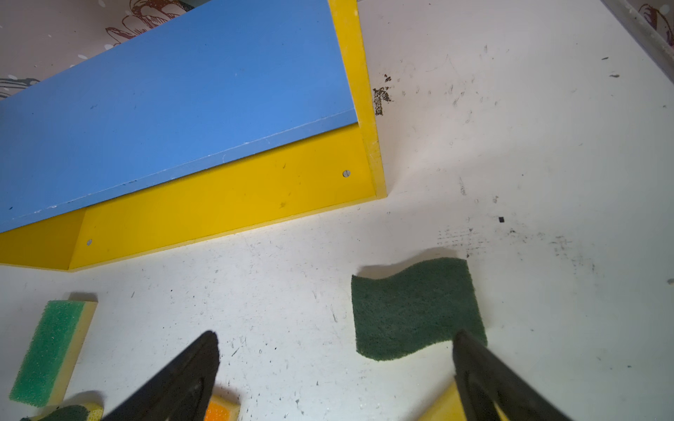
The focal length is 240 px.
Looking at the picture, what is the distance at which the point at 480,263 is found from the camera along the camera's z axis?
23.1 cm

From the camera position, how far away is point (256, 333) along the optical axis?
26.6 cm

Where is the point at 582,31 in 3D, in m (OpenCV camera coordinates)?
(0.298, -0.198, 0.285)

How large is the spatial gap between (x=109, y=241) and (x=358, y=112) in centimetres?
43.4

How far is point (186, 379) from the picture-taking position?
0.244 ft

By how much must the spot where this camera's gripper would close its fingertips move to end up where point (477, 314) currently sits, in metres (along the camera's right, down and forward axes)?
(0.120, 0.034, 0.105)

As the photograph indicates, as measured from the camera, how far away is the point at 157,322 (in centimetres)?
30.4

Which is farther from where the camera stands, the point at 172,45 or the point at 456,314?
the point at 172,45

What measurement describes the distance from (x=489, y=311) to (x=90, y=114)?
437mm

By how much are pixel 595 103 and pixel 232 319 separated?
461 millimetres

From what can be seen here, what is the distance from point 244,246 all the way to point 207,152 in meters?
0.159

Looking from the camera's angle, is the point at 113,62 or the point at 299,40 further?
the point at 113,62

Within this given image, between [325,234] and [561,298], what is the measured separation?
0.227 meters

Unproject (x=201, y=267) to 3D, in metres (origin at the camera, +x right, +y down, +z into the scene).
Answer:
(-0.179, 0.076, 0.316)

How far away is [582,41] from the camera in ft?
0.919

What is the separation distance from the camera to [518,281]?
21.7cm

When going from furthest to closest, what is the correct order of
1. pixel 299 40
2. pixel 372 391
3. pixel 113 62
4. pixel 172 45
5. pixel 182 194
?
pixel 182 194, pixel 113 62, pixel 172 45, pixel 372 391, pixel 299 40

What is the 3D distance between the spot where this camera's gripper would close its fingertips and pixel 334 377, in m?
0.173

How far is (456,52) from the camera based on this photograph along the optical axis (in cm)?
32.4

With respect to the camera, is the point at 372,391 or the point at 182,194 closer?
the point at 372,391

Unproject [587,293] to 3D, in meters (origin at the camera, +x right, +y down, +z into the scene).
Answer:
(0.214, 0.070, 0.201)

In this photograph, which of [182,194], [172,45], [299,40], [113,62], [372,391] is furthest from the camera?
[182,194]

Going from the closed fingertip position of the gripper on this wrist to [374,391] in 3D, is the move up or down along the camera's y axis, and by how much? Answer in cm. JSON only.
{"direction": "down", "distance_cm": 11.0}

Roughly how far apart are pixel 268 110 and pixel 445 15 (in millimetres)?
341

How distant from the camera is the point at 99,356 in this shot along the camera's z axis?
31.1 cm

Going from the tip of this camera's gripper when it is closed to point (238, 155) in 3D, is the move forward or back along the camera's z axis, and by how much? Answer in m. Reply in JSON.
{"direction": "forward", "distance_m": 0.084}

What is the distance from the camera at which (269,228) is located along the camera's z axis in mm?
309
